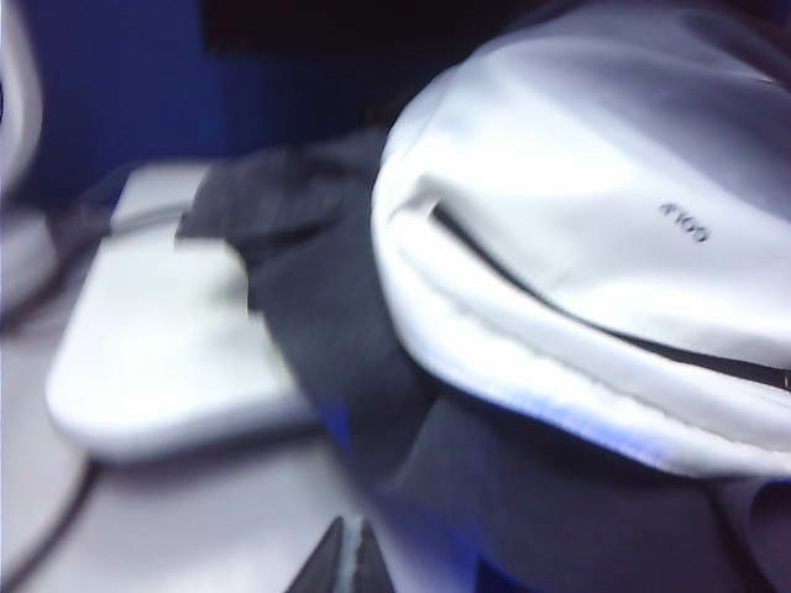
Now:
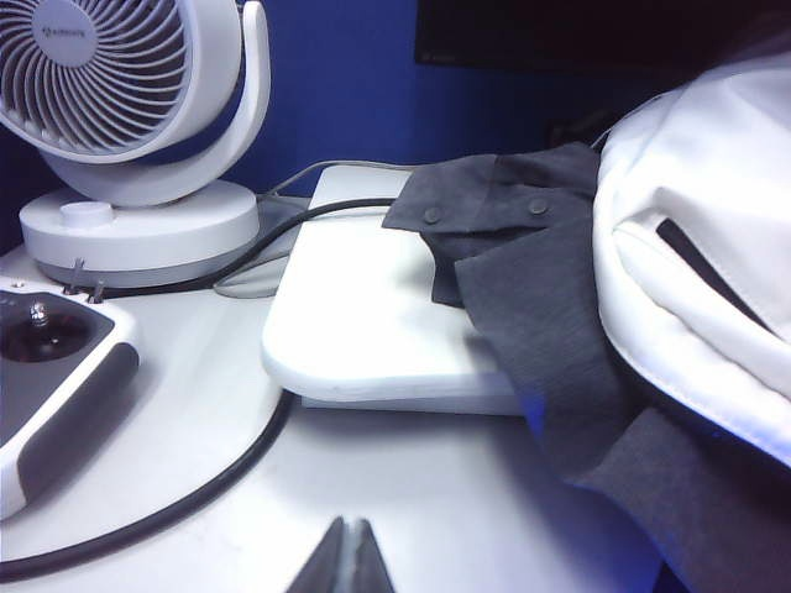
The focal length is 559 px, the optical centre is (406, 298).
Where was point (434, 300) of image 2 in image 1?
[250, 312]
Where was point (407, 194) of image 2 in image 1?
[199, 200]
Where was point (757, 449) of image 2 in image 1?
[533, 418]
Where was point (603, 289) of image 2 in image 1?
[386, 283]
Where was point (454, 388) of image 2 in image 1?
[271, 409]
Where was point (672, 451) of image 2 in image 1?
[466, 436]
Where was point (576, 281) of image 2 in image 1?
[370, 275]
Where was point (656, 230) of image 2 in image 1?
[431, 214]
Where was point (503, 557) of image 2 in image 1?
hidden
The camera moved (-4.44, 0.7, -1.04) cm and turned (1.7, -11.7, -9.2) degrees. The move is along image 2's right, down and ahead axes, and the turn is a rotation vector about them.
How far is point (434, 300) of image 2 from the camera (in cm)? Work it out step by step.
Same point in image 1: (250, 312)
Lens distortion: small
Without the rotation = (250, 312) rotated by (-1.7, 11.7, 9.2) degrees = (366, 313)
Disparity in x = 366 − 434 = -68 px
Pixels from centre = 366 − 406 = -40 px
Depth = (focal length × move right − pixels from centre × move ahead) ÷ disparity = (559 × (-4.44) − (-40) × (-1.04)) ÷ (-68) = (-2481.96 − 41.6) ÷ (-68) = -2523.56 ÷ (-68) = 37.1 cm
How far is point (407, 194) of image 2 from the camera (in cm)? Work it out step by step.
Same point in image 1: (199, 200)
Lens distortion: small
Without the rotation = (199, 200) rotated by (-1.7, 11.7, 9.2) degrees = (337, 200)
Disparity in x = 337 − 407 = -70 px
Pixels from centre = 337 − 406 = -69 px
Depth = (focal length × move right − pixels from centre × move ahead) ÷ disparity = (559 × (-4.44) − (-69) × (-1.04)) ÷ (-70) = (-2481.96 − 71.76) ÷ (-70) = -2553.72 ÷ (-70) = 36.5 cm
